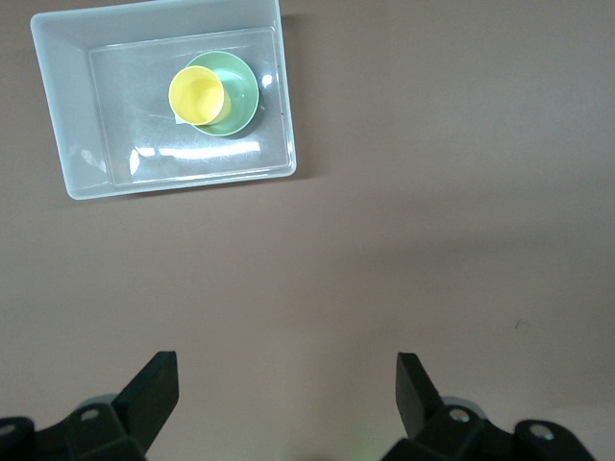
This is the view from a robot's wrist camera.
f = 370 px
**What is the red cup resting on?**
The cup is yellow, not red, and it is resting on a green bowl.

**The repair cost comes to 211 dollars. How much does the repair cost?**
The repair costs 211 dollars.

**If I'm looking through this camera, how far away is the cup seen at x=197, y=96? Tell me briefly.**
539 millimeters from the camera.

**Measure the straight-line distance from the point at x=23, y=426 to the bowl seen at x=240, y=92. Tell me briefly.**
I'd say 562 millimeters.

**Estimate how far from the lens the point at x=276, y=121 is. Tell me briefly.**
It's about 595 millimeters away.

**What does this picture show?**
A pale plastic bin holding a yellow cup and a green bowl sits on a plain beige surface, with two black gripper fingers at the bottom edge.

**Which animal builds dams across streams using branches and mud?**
The beaver builds dams across streams.

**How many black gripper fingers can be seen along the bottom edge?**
Two

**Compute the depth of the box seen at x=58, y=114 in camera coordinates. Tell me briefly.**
Depth: 504 millimeters.

